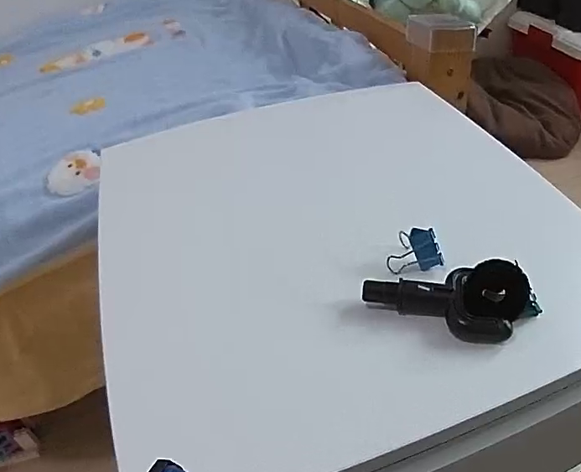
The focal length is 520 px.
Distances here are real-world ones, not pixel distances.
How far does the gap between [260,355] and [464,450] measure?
0.405ft

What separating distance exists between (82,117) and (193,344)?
2.072 feet

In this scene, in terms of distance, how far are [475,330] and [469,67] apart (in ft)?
1.386

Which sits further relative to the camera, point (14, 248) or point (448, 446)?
point (14, 248)

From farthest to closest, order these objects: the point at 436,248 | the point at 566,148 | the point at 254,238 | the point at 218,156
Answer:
the point at 566,148
the point at 218,156
the point at 254,238
the point at 436,248

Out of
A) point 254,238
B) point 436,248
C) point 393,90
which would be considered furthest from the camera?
point 393,90

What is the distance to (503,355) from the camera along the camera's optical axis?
0.248 metres

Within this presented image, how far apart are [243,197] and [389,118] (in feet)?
0.571

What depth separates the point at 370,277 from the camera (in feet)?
1.003

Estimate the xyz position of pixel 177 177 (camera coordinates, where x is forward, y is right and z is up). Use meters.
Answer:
(0.426, -0.096, 0.051)

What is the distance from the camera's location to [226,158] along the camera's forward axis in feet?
1.448

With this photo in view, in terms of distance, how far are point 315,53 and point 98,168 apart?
1.191ft

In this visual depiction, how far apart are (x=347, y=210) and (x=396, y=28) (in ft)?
1.321

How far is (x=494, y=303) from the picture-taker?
0.263m

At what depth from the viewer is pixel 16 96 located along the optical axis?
3.136 feet

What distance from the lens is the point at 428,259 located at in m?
0.302

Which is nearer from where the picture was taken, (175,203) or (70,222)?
(175,203)

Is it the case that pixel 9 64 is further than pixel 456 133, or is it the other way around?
pixel 9 64

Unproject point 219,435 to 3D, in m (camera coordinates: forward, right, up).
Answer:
(0.232, -0.037, -0.093)

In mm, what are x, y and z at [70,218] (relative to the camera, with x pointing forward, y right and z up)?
(547, -249, 28)

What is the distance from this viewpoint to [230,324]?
0.288 metres

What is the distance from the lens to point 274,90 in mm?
633

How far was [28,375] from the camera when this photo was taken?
1.966ft
